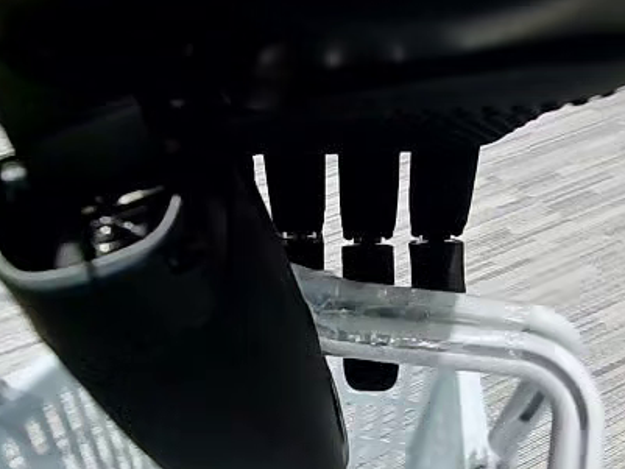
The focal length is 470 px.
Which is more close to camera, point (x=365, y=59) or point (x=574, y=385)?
Point (x=365, y=59)

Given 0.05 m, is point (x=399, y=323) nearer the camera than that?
Nope

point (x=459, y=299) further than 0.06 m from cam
Yep

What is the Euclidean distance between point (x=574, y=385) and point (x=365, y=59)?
About 0.096 m

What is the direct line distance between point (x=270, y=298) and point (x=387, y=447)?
About 0.374 m

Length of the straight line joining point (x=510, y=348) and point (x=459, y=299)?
About 0.017 m

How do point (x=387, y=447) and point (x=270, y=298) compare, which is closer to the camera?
Point (x=270, y=298)

